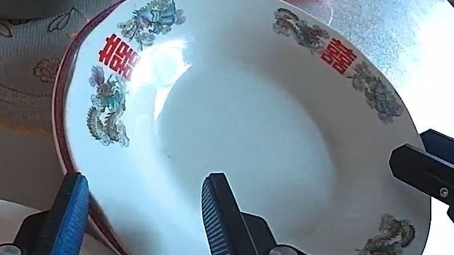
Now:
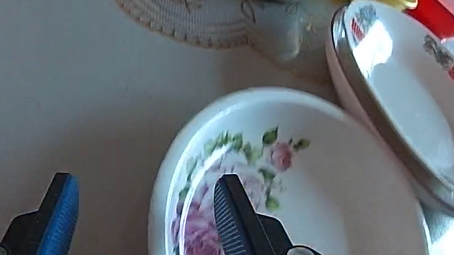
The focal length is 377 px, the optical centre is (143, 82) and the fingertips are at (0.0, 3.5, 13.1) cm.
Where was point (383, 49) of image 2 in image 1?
[192, 55]
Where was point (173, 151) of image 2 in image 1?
out of view
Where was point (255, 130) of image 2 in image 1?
out of view
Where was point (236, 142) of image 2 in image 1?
out of view
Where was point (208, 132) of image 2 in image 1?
out of view
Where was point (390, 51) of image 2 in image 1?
[207, 53]
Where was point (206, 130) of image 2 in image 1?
out of view
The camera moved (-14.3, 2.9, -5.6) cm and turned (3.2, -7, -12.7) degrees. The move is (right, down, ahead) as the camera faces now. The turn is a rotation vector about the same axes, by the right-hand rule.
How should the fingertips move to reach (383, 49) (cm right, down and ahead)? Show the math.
Match in image 1: (192, 55)
Lens distortion: too large to triangulate
Estimated depth ≈ 26.1 cm
Right of the camera ≈ 19.5 cm
Down from the camera ≈ -2.6 cm
From the fingertips = (right, down, depth) − fingertips = (19.5, -2.6, 26.1) − (0.0, 3.5, 13.1) = (19.5, -6.1, 13.0) cm
Between the fingers? no
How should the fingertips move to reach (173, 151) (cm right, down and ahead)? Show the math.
Match in image 1: out of view, so can't triangulate
Estimated depth ≈ 14.2 cm
Right of the camera = (x − centre x) × depth ÷ focal length = (173 − 143) × 14.2 ÷ 377 = 1.1 cm
Down from the camera = (y − centre y) × depth ÷ focal length = (151 − 82) × 14.2 ÷ 377 = 2.6 cm
From the fingertips = (right, down, depth) − fingertips = (1.1, 2.6, 14.2) − (0.0, 3.5, 13.1) = (1.1, -0.9, 1.1) cm
Between the fingers? maybe
